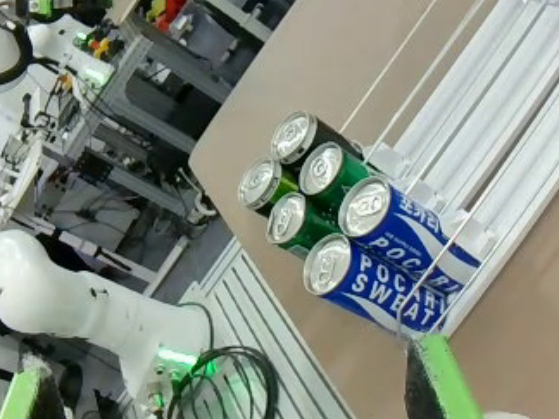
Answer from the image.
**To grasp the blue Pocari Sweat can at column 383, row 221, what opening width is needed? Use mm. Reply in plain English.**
In reality, the blue Pocari Sweat can at column 383, row 221 is 52 millimeters wide.

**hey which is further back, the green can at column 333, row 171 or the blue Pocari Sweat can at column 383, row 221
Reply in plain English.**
Between the green can at column 333, row 171 and the blue Pocari Sweat can at column 383, row 221, the object deeper in the scene is the green can.

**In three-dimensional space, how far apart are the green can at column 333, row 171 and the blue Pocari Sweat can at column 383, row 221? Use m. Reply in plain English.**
Going straight from the green can at column 333, row 171 to the blue Pocari Sweat can at column 383, row 221 covers 0.088 meters.

